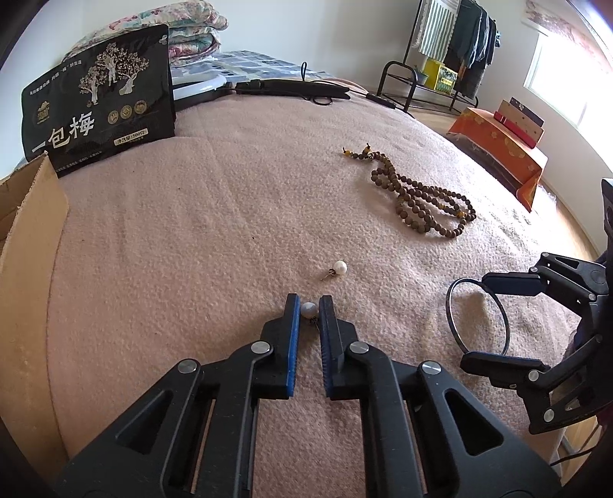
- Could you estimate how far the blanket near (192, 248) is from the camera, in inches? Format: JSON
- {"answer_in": 5.5}
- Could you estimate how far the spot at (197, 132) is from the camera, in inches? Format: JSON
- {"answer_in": 9.6}
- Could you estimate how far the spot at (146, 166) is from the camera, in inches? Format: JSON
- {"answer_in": 7.5}
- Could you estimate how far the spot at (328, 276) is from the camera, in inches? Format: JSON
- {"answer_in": 5.6}
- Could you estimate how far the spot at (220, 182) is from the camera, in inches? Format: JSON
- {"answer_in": 7.3}
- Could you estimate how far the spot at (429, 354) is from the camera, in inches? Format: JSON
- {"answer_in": 4.6}
